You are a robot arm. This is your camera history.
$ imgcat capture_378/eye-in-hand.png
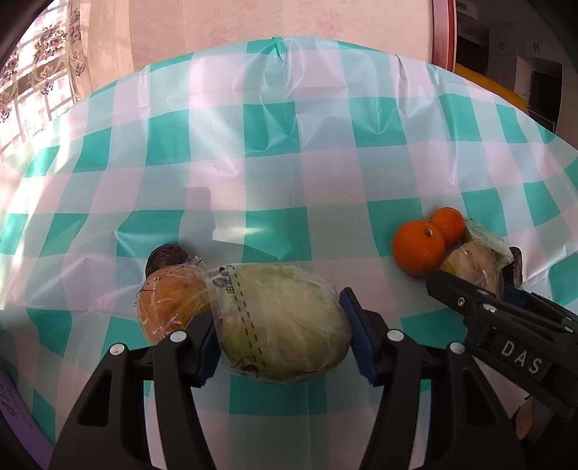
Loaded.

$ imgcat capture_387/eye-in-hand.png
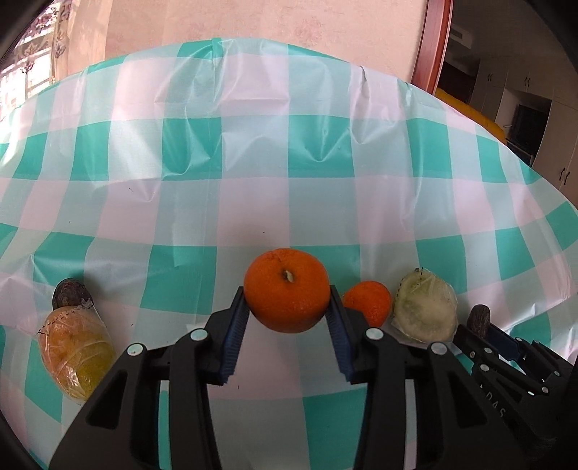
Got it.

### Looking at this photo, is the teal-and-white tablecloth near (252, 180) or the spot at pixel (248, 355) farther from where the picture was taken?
Of the teal-and-white tablecloth near (252, 180) and the spot at pixel (248, 355), the one with the larger depth is the teal-and-white tablecloth near (252, 180).

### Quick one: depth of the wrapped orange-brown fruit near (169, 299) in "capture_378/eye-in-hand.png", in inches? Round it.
The scene depth at the wrapped orange-brown fruit near (169, 299) in "capture_378/eye-in-hand.png" is 4in.

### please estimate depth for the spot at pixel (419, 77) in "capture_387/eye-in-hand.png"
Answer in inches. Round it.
The camera sees the spot at pixel (419, 77) in "capture_387/eye-in-hand.png" at a depth of 14in.

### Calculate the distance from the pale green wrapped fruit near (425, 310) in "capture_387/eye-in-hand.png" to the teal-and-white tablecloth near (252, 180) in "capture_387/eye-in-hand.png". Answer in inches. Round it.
The actual distance between the pale green wrapped fruit near (425, 310) in "capture_387/eye-in-hand.png" and the teal-and-white tablecloth near (252, 180) in "capture_387/eye-in-hand.png" is close to 7in.

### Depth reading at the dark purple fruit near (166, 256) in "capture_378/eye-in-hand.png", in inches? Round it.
Seen from the camera, the dark purple fruit near (166, 256) in "capture_378/eye-in-hand.png" lies at a depth of 6in.

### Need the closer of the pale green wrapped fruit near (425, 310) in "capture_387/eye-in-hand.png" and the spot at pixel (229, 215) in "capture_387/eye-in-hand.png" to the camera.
From the camera's viewpoint, the closer of the pale green wrapped fruit near (425, 310) in "capture_387/eye-in-hand.png" and the spot at pixel (229, 215) in "capture_387/eye-in-hand.png" is the pale green wrapped fruit near (425, 310) in "capture_387/eye-in-hand.png".

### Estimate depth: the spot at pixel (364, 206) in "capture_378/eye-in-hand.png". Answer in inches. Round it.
The depth of the spot at pixel (364, 206) in "capture_378/eye-in-hand.png" is 8in.

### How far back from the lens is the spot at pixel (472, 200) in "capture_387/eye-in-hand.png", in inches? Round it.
Judging by eye, the spot at pixel (472, 200) in "capture_387/eye-in-hand.png" is 7in from the camera.

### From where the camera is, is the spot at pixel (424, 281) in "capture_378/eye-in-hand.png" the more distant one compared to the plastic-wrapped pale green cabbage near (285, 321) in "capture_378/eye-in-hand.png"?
Yes.

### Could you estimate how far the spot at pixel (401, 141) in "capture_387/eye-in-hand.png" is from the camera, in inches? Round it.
From the lens, the spot at pixel (401, 141) in "capture_387/eye-in-hand.png" is about 7in away.

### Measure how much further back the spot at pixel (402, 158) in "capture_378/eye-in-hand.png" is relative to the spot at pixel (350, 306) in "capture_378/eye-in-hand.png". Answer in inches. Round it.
From the viewpoint, the spot at pixel (402, 158) in "capture_378/eye-in-hand.png" is farther than the spot at pixel (350, 306) in "capture_378/eye-in-hand.png" by approximately 4in.

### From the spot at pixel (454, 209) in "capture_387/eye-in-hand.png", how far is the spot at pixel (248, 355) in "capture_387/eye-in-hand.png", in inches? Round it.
Between the spot at pixel (454, 209) in "capture_387/eye-in-hand.png" and the spot at pixel (248, 355) in "capture_387/eye-in-hand.png", the distance is 9in.

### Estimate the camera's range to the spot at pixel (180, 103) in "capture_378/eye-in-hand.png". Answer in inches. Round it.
The spot at pixel (180, 103) in "capture_378/eye-in-hand.png" lies at roughly 7in from the camera.

